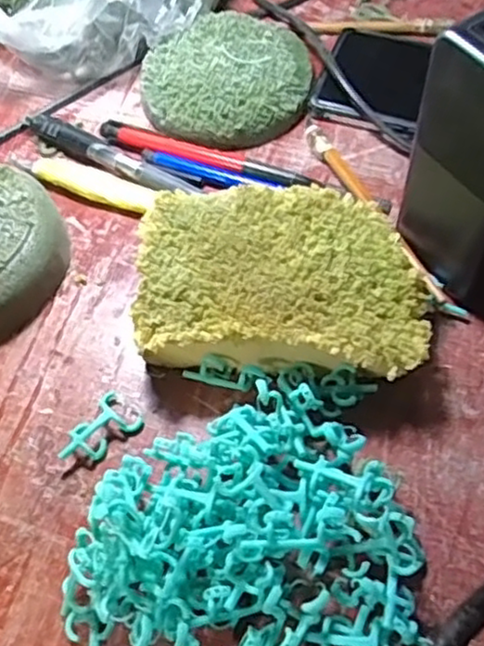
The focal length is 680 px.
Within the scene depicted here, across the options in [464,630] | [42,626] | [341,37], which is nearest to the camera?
[464,630]

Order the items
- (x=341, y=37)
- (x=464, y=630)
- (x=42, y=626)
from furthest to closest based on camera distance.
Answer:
(x=341, y=37) → (x=42, y=626) → (x=464, y=630)

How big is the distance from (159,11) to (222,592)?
0.34m

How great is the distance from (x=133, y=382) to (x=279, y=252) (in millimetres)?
95

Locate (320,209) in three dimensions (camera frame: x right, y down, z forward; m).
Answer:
(0.038, -0.056, 0.336)

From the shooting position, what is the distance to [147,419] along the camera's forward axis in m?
0.33

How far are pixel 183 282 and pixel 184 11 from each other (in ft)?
0.72

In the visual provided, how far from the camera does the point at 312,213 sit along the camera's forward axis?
0.33m

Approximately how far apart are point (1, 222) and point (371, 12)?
0.967 feet

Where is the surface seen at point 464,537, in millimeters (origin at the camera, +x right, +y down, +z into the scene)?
(94, 90, 290)

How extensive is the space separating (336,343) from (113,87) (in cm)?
25.7

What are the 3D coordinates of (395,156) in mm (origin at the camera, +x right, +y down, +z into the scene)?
(90, -98, 402)

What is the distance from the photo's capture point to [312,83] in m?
0.43

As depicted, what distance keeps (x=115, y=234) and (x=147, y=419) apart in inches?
4.57

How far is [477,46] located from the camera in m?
0.25

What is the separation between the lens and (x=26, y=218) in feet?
1.15

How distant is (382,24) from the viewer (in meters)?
0.46

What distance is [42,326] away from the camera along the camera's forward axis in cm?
35.5

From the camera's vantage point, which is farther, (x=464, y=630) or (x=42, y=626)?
(x=42, y=626)

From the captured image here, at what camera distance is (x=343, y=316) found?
0.31 metres

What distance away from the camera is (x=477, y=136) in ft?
0.88
